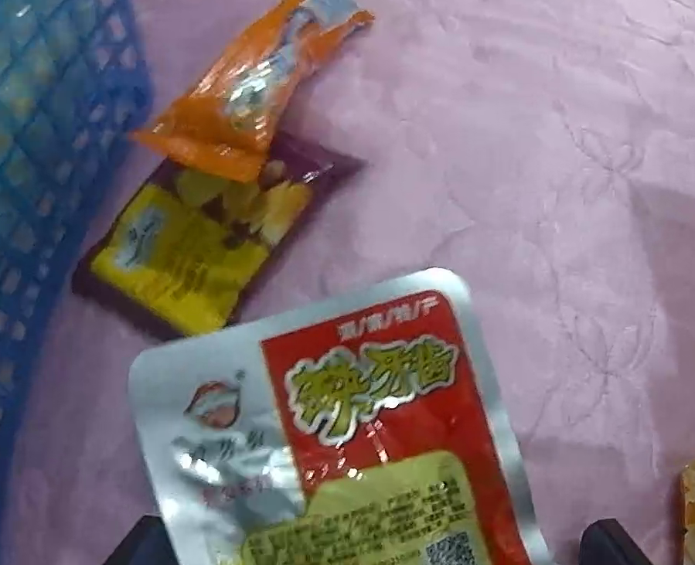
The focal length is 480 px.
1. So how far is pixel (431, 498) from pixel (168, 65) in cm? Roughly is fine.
About 17 cm.
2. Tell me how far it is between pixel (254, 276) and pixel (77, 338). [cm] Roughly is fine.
It comes to 5 cm.
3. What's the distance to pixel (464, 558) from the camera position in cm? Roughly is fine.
Its depth is about 8 cm.
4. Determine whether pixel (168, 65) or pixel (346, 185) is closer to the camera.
The closer one is pixel (346, 185).
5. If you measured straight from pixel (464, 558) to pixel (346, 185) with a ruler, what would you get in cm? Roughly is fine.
Looks like 10 cm.
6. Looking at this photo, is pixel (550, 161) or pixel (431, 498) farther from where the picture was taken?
It's pixel (550, 161).
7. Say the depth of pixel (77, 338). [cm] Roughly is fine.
11 cm or so.
